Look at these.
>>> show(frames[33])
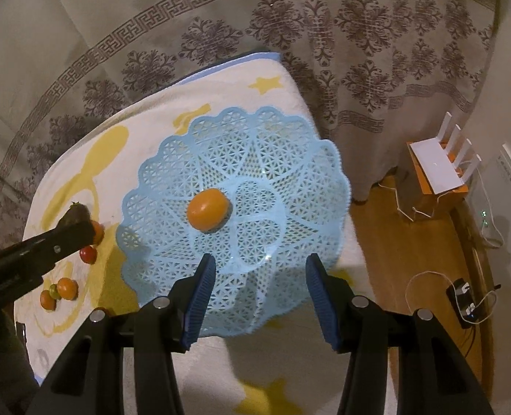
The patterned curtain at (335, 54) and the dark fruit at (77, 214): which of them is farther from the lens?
the patterned curtain
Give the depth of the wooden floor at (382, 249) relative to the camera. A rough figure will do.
79 cm
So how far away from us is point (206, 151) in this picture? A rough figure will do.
25 cm
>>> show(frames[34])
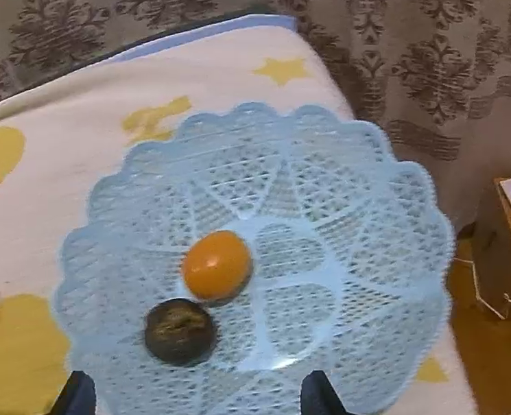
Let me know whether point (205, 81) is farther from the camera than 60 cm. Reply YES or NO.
NO
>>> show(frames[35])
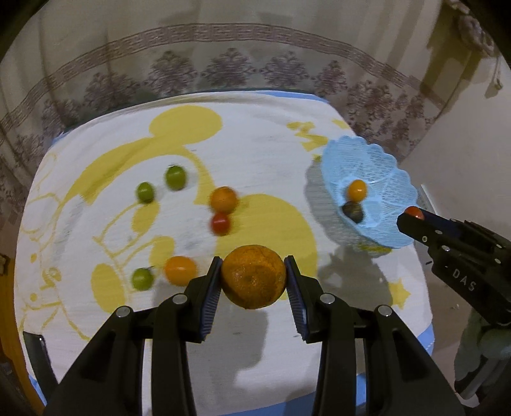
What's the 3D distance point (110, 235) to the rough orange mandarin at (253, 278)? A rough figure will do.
25 cm
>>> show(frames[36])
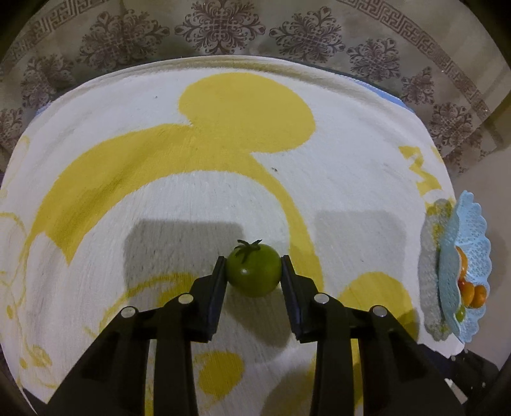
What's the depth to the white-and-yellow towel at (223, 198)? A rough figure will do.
16 cm
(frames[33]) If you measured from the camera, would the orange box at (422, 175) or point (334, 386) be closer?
point (334, 386)
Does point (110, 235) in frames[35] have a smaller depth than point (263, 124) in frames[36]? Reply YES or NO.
NO
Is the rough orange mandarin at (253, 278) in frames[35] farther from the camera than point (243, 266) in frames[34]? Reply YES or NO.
NO
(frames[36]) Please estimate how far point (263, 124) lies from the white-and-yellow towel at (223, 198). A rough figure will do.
9 cm
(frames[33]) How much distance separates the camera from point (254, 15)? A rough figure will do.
33 cm
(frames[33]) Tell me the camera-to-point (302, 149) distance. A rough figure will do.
20 cm
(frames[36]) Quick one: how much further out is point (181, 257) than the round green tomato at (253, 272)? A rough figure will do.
4 cm
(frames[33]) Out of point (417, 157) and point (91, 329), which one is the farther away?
point (417, 157)
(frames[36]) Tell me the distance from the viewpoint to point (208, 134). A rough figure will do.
17 cm
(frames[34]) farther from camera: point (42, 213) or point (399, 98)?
point (399, 98)
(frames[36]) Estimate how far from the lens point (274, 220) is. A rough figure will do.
16 cm
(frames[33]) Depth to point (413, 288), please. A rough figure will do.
68 cm
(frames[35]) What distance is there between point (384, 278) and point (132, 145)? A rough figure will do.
50 cm
